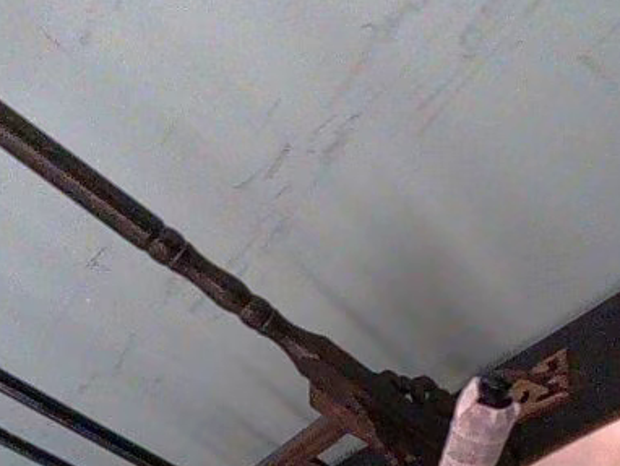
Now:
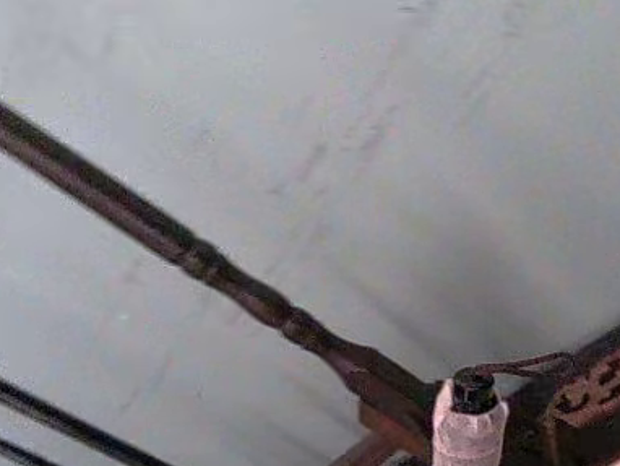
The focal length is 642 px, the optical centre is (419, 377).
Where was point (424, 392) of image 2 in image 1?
[370, 379]
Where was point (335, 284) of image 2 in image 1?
[295, 278]
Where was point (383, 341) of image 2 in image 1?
[335, 331]
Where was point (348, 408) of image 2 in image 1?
[298, 392]
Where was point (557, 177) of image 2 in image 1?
[505, 188]
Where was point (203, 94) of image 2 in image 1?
[175, 91]
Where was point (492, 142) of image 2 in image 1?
[446, 152]
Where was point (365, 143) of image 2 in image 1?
[328, 146]
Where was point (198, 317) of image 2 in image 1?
[161, 303]
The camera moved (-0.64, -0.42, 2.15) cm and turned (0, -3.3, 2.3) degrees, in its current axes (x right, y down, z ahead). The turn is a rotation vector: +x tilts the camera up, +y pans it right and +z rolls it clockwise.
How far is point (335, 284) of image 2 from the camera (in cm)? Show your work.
Match in image 1: (295, 278)
Lens distortion: small
Corrected for the turn = (295, 278) rotated by (0, 3.3, -2.3) degrees = (329, 283)
Disparity in x = 329 - 335 = -6 px, too small to triangulate
Depth by eye ≈ 36.2 cm
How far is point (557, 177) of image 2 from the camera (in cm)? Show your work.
Match in image 1: (505, 188)
Lens distortion: small
Corrected for the turn = (505, 188) rotated by (0, 3.3, -2.3) degrees = (535, 182)
Disparity in x = 535 - 557 = -22 px
Pixels from centre = 535 - 419 = 116 px
Depth = (focal length · move right - pixels from centre · move ahead) / disparity = (642 · (-0.64) - 116 · 2.15) / (-22) = (-410.88 - 249.4) / (-22) = -660.28 / (-22) = 30.0 cm
